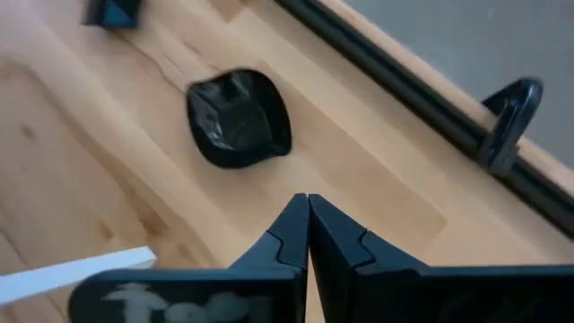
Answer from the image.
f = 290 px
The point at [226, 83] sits 25.5 cm from the camera.
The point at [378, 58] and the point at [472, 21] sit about 107.4 cm from each other.
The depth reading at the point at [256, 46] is 28.7 cm.
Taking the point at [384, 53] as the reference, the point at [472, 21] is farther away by 79.3 cm.
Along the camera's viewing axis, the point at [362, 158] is 25.5 cm out.
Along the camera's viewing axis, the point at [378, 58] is 24.9 cm out.
